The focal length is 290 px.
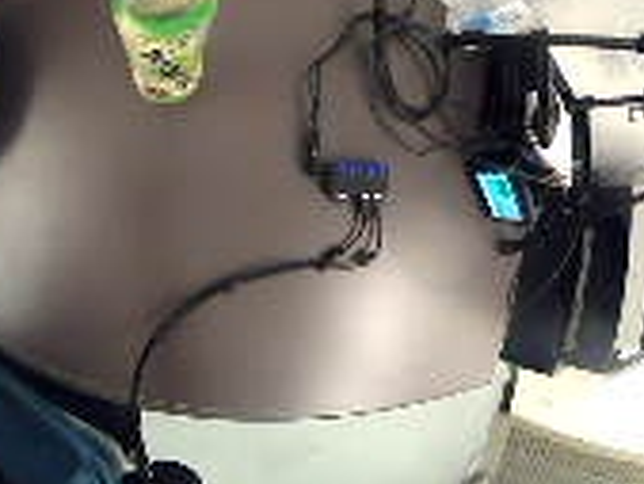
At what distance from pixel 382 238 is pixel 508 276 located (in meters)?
0.351

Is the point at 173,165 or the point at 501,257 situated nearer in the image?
the point at 173,165

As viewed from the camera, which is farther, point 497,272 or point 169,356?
point 497,272

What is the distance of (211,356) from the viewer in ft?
1.047

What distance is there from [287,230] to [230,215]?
6.7 centimetres

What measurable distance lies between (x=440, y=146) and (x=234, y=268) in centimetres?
35.3

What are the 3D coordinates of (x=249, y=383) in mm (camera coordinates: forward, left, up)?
(341, 90, -171)

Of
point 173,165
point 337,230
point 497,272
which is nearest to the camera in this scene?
point 173,165

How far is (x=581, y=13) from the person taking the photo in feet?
0.868

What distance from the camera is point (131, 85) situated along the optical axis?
241 mm

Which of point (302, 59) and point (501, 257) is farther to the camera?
point (501, 257)

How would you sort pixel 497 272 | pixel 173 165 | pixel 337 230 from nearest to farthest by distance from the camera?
1. pixel 173 165
2. pixel 337 230
3. pixel 497 272

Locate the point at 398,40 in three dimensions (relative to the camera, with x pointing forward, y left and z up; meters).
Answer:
(0.364, -0.111, 0.313)

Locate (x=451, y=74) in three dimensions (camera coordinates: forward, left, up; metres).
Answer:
(0.410, -0.223, 0.289)

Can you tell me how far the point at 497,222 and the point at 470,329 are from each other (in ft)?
0.704

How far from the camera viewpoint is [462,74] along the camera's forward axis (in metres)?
0.421

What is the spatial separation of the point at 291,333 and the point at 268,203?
0.516 ft

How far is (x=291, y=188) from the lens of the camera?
1.087ft

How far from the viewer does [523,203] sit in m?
0.417

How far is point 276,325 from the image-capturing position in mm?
347

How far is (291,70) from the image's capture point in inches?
12.04

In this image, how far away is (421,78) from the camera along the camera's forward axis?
15.47 inches

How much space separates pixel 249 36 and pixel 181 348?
14.06 inches
